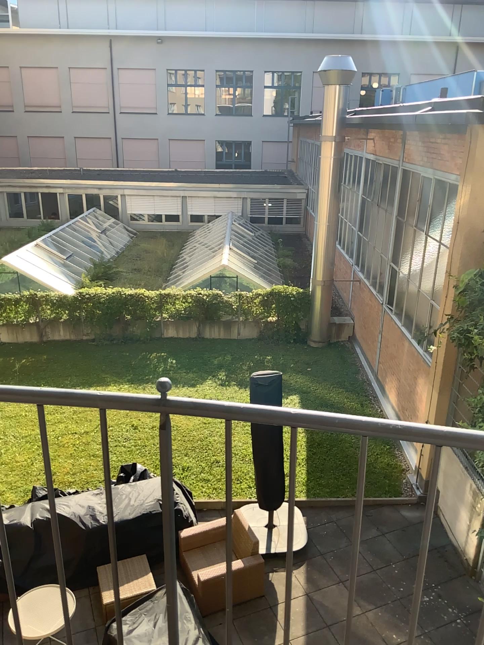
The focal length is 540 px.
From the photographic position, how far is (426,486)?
1.00 metres

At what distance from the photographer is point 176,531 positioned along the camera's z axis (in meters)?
1.14

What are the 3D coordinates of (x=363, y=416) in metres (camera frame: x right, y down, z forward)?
(0.36, 0.28, 1.61)

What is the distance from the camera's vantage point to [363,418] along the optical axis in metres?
0.95

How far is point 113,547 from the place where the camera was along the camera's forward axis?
3.78ft

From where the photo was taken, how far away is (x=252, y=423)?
1.01 meters

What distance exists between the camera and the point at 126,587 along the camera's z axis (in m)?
1.18

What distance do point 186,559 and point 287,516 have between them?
260 millimetres

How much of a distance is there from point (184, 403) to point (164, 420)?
6 cm

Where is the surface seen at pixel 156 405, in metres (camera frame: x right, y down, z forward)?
(-0.17, 0.16, 1.02)

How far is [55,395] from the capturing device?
104 centimetres

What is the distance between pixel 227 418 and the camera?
1044mm

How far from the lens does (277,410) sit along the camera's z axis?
993 millimetres

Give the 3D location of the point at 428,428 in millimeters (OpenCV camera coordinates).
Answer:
(322, 187, 930)
